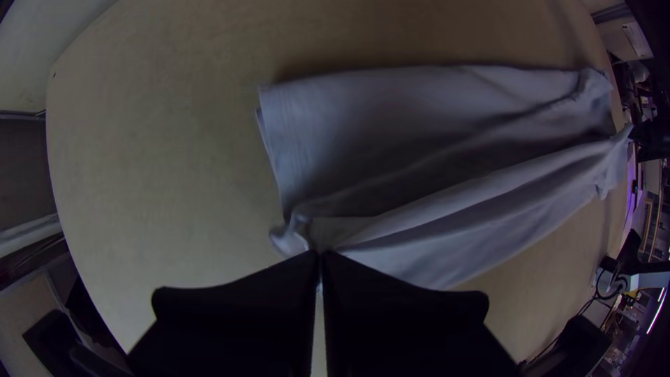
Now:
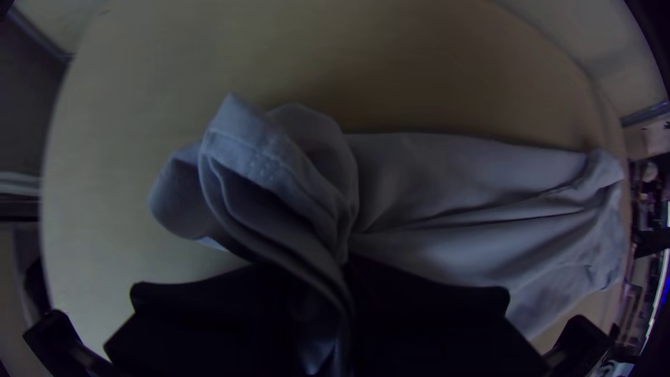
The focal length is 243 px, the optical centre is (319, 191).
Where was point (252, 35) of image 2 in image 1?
[148, 58]
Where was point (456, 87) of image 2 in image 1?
[306, 26]
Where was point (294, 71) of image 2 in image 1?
[176, 73]
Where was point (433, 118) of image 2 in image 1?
[282, 63]
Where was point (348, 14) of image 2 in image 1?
[208, 8]
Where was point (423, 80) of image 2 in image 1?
[271, 35]
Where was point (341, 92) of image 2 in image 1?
[207, 75]
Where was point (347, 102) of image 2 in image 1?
[212, 81]
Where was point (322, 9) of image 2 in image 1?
[189, 14]
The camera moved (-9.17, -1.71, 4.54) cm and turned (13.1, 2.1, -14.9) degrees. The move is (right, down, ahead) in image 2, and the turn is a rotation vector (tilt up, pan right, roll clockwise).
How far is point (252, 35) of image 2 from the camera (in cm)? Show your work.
Same point in image 1: (148, 58)
Lens distortion: too large to triangulate
Depth by eye ~ 14.3 cm
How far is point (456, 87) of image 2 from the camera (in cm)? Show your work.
Same point in image 1: (306, 26)
Lens distortion: too large to triangulate
Depth by eye ~ 15.2 cm
